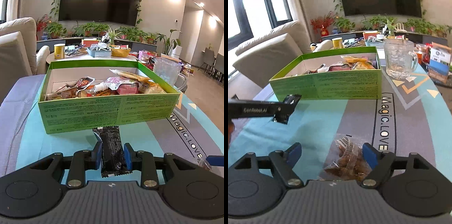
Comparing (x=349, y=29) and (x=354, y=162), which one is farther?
(x=349, y=29)

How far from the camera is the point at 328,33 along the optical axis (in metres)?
2.232

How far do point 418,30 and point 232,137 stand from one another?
284.2 centimetres

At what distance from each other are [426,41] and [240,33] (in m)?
2.984

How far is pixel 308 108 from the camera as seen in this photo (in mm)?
284

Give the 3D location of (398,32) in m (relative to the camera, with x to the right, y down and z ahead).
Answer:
(1.100, -1.459, 1.852)

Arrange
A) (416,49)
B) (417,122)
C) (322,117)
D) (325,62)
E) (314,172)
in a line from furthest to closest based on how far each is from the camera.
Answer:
(416,49) → (325,62) → (322,117) → (417,122) → (314,172)

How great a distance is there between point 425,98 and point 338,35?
7.790ft

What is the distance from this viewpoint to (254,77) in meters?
0.832

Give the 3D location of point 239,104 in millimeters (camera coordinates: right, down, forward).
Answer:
(-112, -9, 110)

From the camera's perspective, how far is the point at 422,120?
0.199 meters

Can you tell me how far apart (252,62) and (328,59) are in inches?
24.01

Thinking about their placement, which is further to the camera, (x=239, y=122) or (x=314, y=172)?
(x=239, y=122)

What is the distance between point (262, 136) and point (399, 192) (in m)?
0.272

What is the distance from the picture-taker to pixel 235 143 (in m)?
0.228

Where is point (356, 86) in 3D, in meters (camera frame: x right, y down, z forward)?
(0.033, -0.052, 0.255)

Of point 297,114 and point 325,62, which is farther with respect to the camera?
point 325,62

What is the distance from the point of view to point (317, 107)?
0.920ft

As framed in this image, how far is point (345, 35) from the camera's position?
210.5 centimetres

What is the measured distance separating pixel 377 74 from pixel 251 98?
4.627 ft

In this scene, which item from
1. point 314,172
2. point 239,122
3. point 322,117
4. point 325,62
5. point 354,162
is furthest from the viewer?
point 325,62

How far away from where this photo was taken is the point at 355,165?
0.129 m

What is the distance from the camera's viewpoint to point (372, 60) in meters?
0.379
